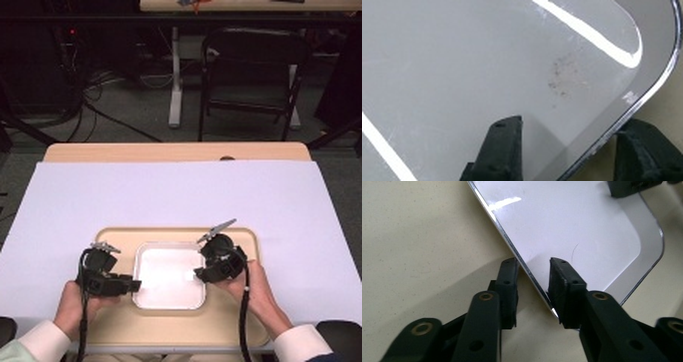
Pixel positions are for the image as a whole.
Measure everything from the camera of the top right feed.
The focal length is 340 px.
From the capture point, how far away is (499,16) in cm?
13.1

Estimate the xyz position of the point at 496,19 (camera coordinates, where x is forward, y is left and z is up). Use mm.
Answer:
(131, 10, 27)

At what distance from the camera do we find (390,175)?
0.118 m

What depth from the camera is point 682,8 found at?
0.395 feet

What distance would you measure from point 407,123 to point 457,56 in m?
0.030

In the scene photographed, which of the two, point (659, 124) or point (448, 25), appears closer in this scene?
point (659, 124)

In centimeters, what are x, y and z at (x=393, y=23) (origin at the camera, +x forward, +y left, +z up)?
(13.8, 5.0, 2.6)

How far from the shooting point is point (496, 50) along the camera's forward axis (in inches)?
5.00

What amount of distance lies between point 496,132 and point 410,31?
0.070 metres

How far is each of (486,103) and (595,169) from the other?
0.044 metres

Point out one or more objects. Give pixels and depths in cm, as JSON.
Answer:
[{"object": "tray", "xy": [446, 39], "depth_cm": 13.2}]

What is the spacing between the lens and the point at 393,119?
12.5 cm

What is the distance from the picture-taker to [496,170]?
69 mm

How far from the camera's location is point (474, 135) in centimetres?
11.8

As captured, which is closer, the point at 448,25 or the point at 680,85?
the point at 680,85

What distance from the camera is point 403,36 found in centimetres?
13.5

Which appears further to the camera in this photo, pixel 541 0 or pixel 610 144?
pixel 541 0

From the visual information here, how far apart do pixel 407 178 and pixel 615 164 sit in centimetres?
7.1
